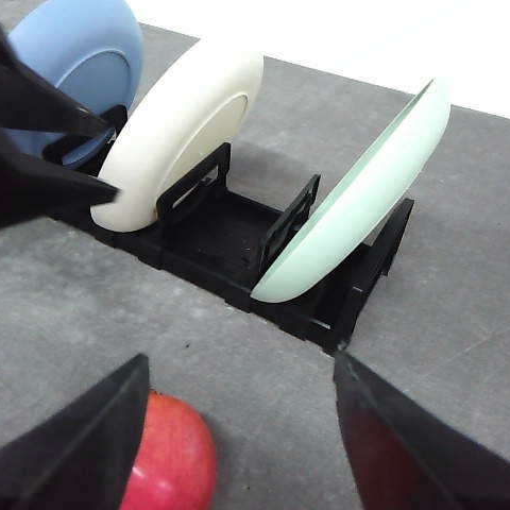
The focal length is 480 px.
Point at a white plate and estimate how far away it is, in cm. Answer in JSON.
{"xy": [193, 111], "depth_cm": 31.6}
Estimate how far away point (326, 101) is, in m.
0.66
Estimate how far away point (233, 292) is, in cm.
39.1
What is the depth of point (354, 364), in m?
0.12
